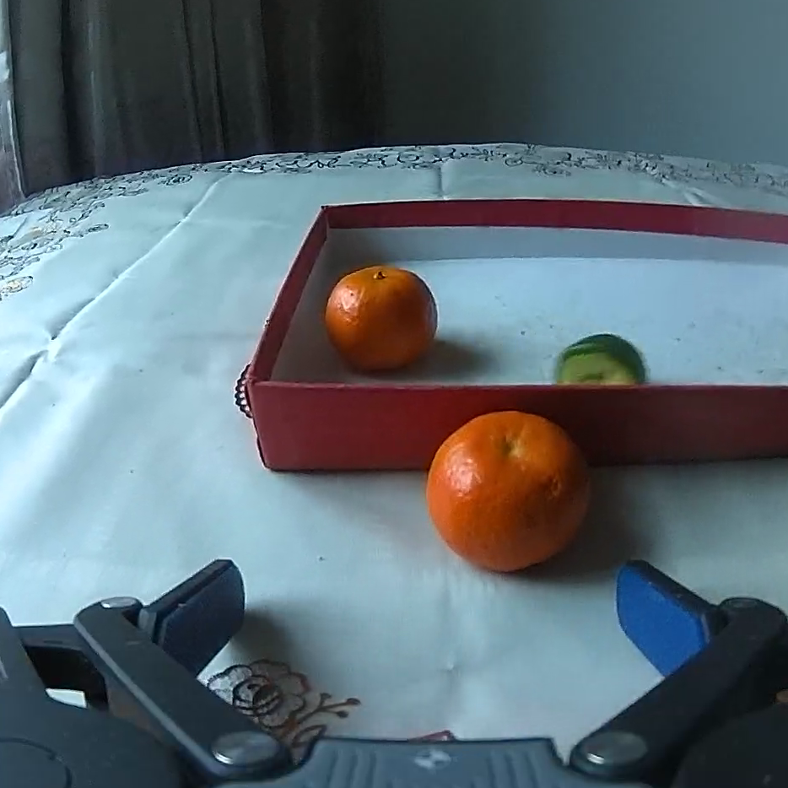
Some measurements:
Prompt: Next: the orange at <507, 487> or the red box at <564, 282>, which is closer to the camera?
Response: orange

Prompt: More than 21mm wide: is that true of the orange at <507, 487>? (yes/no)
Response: yes

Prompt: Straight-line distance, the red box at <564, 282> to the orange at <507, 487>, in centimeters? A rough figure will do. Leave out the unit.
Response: 19

